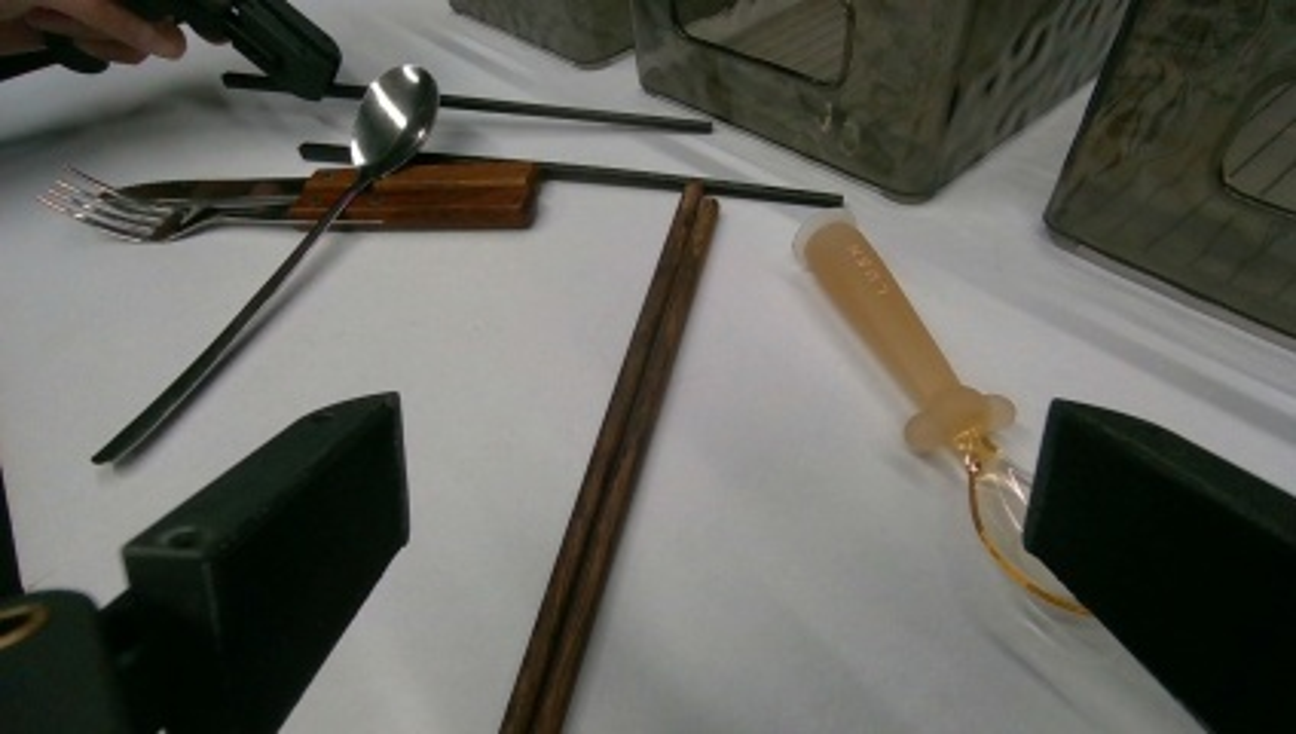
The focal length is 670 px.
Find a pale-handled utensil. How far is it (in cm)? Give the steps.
Location: (961, 417)
Opposite edges: (908, 445), (979, 392)
Size in pixels = √((979 - 908)² + (445 - 392)²) = 89 px
Physical size ≈ 2.0 cm
Distance from the camera = focal length × physical size / size in pixels = 670 × 2.0 / 89 = 15.1 cm
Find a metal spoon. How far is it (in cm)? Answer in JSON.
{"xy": [398, 108], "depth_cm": 26.4}
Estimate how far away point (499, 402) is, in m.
0.186
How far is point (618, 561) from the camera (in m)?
0.151
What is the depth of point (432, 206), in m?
0.243
